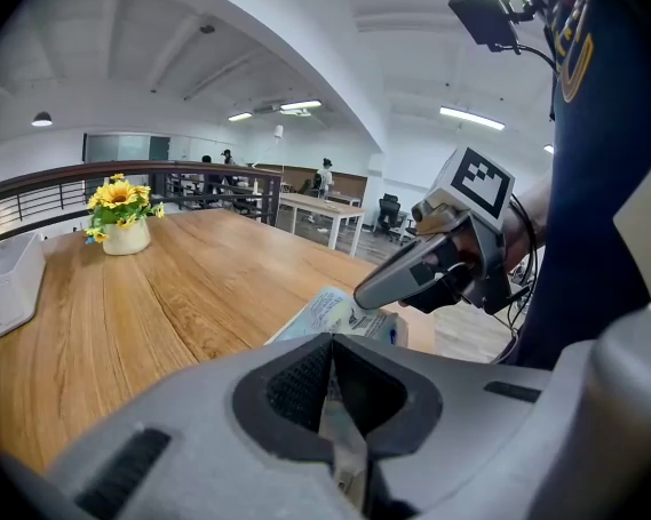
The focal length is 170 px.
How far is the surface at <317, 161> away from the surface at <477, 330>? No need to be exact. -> 17 feet
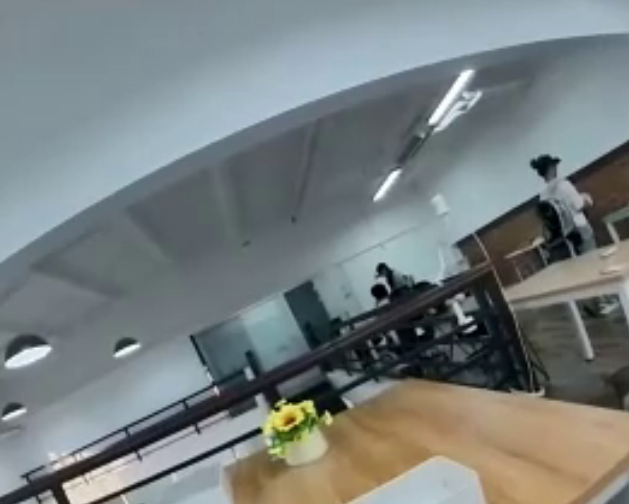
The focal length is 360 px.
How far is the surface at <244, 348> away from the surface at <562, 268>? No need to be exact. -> 17 feet
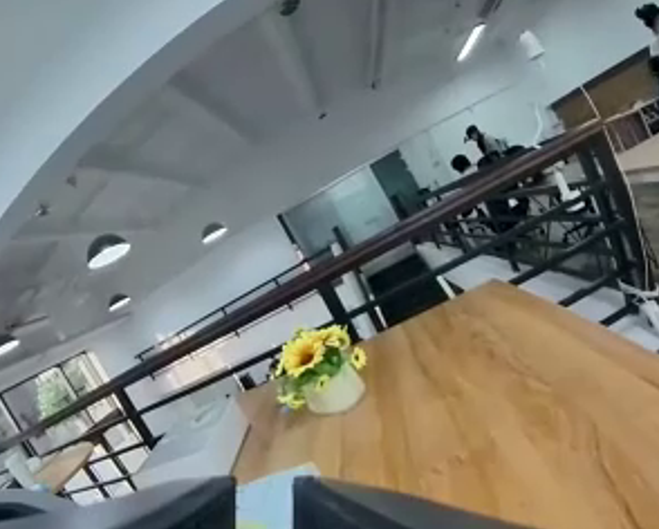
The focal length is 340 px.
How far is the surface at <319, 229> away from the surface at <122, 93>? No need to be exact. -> 18 feet
